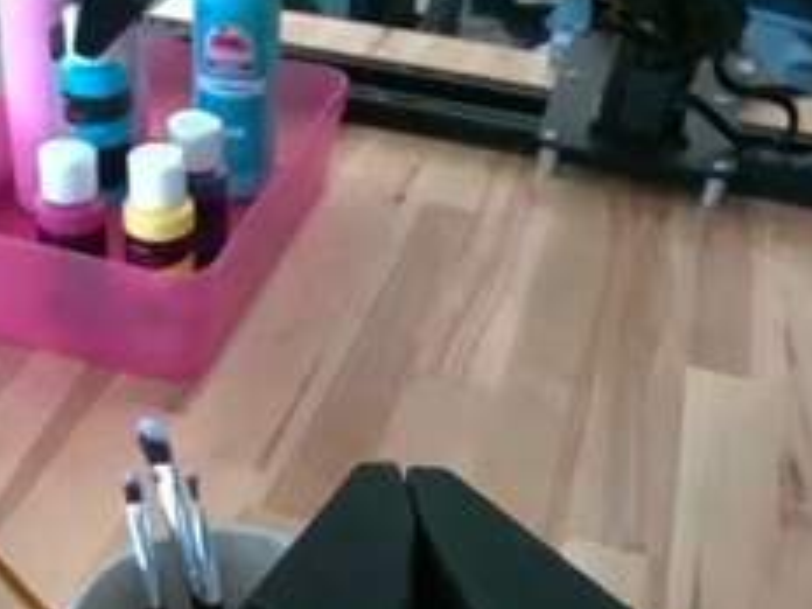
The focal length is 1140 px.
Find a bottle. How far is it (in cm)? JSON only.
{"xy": [159, 211], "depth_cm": 53.2}
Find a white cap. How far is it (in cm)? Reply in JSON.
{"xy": [197, 127], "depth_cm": 55.4}
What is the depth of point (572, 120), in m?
0.758
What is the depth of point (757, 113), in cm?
79.1
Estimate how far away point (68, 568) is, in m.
0.453
